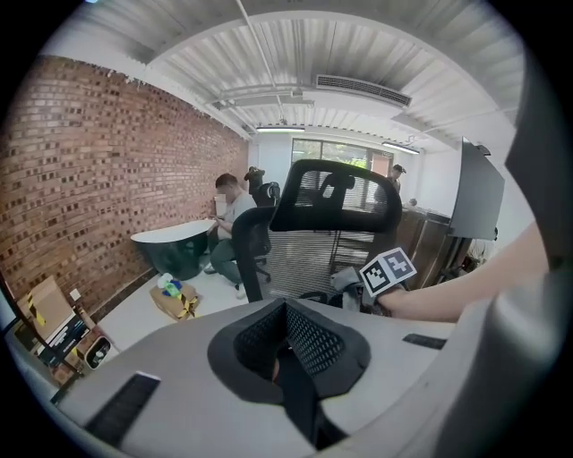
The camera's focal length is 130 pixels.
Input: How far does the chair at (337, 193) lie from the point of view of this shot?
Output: 11.4 in
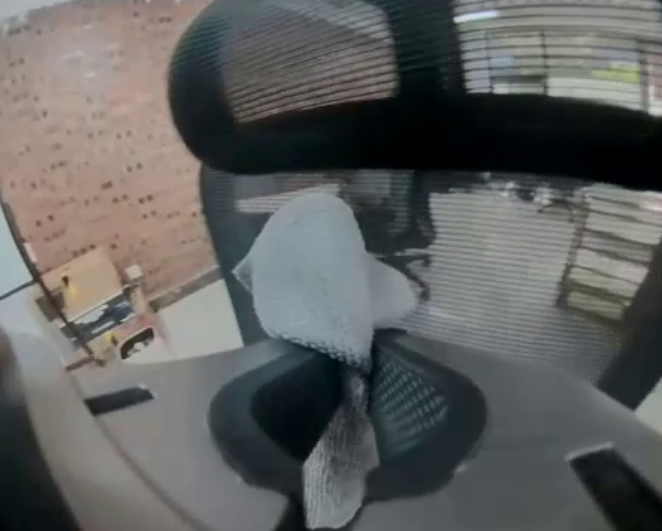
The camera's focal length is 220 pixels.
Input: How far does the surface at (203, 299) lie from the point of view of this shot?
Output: 68.5 in
